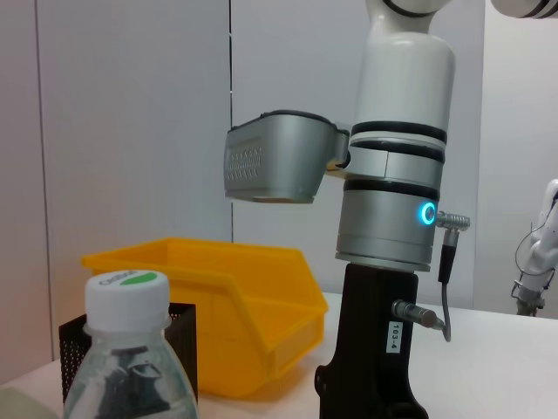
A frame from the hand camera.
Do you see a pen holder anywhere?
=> Yes
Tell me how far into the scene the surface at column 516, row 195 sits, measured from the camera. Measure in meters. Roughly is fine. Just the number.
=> 2.36
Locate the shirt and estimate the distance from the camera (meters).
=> Not in frame
